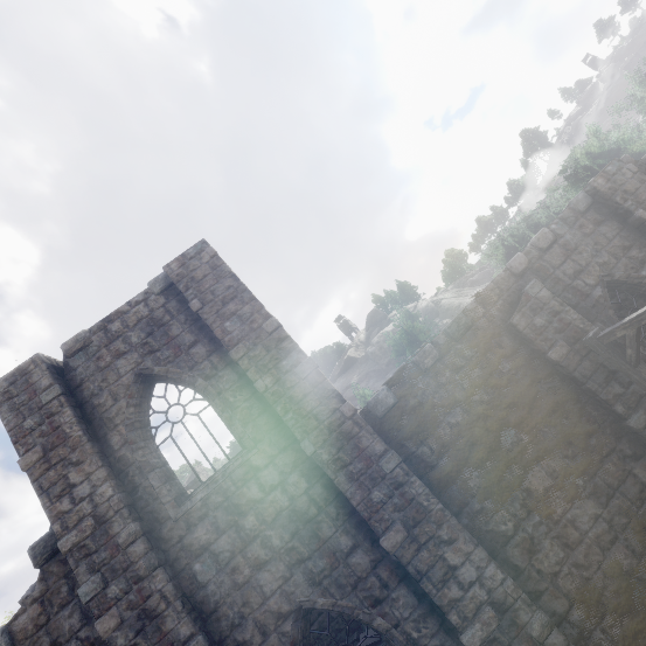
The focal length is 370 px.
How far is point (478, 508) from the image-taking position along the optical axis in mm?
7421

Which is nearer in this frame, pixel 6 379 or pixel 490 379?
pixel 490 379

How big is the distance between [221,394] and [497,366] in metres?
6.35

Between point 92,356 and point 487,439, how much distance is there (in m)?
9.35

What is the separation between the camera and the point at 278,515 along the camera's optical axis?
7652 mm

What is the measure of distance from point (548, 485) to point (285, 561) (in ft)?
18.0

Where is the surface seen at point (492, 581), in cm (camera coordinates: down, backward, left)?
(470, -669, -309)

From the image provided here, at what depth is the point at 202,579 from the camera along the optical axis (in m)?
7.35

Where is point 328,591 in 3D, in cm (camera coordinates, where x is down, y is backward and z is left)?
(506, -709, -12)

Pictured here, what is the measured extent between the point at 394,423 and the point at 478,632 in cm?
378

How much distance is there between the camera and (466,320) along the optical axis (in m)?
8.78

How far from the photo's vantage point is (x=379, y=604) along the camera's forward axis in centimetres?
695

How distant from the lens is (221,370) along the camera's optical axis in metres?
8.91

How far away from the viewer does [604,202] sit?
9624mm

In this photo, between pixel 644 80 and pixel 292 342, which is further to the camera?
pixel 644 80

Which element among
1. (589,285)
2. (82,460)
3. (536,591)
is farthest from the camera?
(589,285)

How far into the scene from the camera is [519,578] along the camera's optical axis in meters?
6.94

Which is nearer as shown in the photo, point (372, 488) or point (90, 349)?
point (372, 488)

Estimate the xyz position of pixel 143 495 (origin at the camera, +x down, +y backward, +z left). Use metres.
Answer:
(3.61, -8.02, 3.73)

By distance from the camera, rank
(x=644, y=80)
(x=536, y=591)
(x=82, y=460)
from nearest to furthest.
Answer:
(x=536, y=591), (x=82, y=460), (x=644, y=80)

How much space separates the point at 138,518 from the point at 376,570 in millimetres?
4848

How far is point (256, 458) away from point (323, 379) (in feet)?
7.19

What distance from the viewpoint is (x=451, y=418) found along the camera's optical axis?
8.08 metres
